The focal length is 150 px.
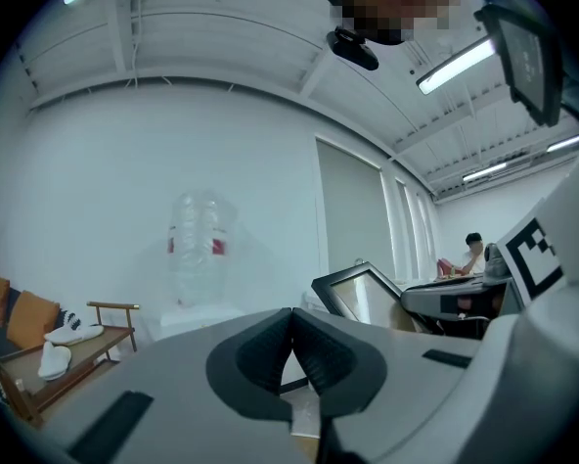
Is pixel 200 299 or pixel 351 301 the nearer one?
pixel 351 301

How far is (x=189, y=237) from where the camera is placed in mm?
478

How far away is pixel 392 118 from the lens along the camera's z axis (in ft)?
5.078

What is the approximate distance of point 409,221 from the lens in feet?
7.918

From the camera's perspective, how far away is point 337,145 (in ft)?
5.729

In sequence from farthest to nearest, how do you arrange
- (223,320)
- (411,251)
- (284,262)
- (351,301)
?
(411,251), (284,262), (223,320), (351,301)

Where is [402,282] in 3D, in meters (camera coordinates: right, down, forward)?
(1.053, 0.468, 1.142)

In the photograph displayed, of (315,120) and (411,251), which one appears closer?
(315,120)

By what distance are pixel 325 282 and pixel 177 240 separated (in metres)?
0.538

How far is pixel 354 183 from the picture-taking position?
1.739 metres

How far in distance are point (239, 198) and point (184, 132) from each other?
69.9 centimetres

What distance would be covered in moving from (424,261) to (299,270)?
295.5 centimetres

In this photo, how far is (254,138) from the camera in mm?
1107

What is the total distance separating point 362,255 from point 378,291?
1.509m

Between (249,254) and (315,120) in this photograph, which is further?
(315,120)

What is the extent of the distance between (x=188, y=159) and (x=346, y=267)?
1597mm

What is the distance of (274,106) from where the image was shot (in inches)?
51.03

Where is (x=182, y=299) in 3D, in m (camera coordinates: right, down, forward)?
(-0.389, 0.243, 0.440)

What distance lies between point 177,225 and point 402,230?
2.594 meters

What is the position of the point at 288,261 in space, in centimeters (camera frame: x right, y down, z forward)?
(-1.0, 21.0, 102.1)

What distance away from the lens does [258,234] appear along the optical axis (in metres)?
0.967

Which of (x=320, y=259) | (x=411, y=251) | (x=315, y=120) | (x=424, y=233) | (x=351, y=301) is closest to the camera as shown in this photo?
(x=351, y=301)

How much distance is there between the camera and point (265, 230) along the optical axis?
99.3 centimetres
